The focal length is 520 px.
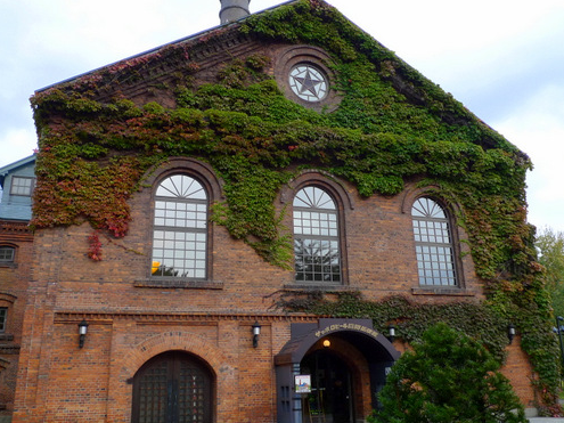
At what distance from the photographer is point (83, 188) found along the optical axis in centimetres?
1357

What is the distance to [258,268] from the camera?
14.5 meters

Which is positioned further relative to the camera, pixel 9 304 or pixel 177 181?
pixel 9 304

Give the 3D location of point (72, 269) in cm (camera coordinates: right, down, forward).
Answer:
(-525, 145, 1308)

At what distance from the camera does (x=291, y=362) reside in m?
12.9

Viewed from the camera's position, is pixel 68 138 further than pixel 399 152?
No

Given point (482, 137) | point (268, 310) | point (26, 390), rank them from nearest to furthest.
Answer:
point (26, 390) → point (268, 310) → point (482, 137)

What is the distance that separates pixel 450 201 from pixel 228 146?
24.9 ft

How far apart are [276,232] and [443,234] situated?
5930 mm

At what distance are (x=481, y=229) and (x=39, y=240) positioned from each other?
13.3m

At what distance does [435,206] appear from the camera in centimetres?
1728

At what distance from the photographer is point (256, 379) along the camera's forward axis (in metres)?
13.7

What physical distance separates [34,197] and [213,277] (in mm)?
5001

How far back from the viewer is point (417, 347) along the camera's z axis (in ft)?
20.7

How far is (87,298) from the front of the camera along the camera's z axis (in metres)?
13.0

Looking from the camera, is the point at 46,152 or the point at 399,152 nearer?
the point at 46,152

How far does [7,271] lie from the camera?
20.5 meters

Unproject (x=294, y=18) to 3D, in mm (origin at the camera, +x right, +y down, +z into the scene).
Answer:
(417, -6407, 17284)

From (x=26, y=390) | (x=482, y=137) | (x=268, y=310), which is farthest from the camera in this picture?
(x=482, y=137)

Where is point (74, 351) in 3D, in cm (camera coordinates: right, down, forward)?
(-498, 336, 1255)

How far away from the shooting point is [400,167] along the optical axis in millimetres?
16606

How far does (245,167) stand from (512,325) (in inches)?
380

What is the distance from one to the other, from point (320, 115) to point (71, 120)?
7.41m
